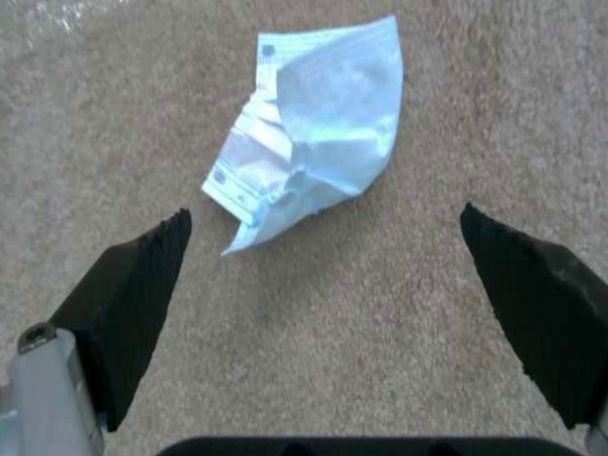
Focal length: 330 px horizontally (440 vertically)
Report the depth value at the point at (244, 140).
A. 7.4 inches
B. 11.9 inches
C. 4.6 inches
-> A. 7.4 inches
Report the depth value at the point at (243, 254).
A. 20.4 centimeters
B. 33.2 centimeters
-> A. 20.4 centimeters
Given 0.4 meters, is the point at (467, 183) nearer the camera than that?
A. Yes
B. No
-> A. Yes
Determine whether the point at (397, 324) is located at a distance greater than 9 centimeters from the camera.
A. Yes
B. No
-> A. Yes
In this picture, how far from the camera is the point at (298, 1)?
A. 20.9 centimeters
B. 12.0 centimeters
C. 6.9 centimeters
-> A. 20.9 centimeters
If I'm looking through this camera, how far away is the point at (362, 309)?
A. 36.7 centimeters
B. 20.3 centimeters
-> B. 20.3 centimeters
